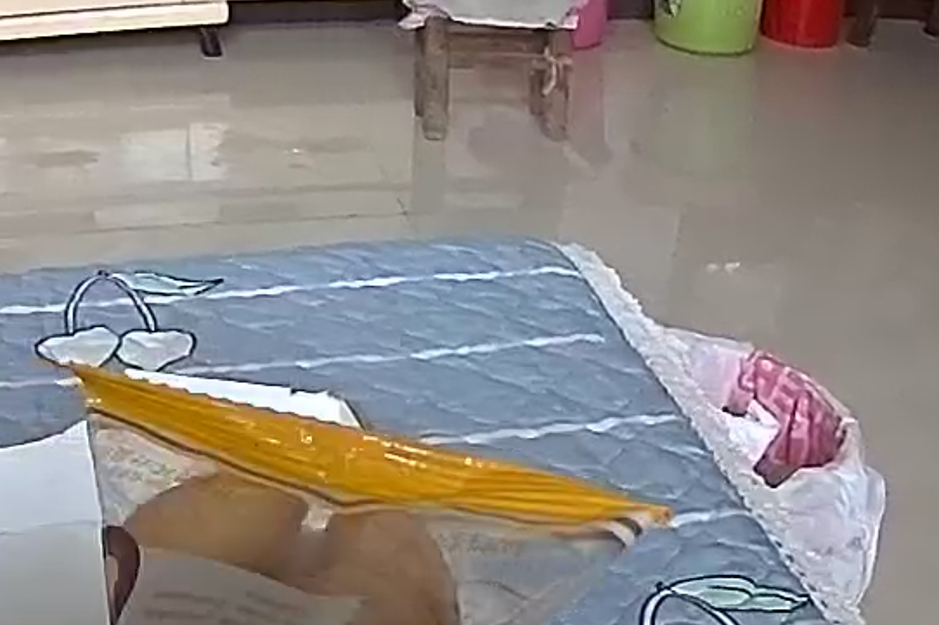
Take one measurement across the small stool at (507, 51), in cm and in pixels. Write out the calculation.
True size: about 26.4 cm
Edges: (416, 51), (570, 51)
Apparent size = 570 - 416 = 154 px
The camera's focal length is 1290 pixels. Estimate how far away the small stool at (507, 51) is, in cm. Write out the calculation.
Distance from the camera = focal length * true size / apparent size = 1290 * 26.4 / 154 = 221.1 cm
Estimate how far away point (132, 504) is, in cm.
13.5
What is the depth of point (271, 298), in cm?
59.1
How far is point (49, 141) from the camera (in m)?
2.24
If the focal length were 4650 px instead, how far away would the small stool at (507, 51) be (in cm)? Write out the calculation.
Distance from the camera = focal length * true size / apparent size = 4650 * 26.4 / 154 = 797.1 cm
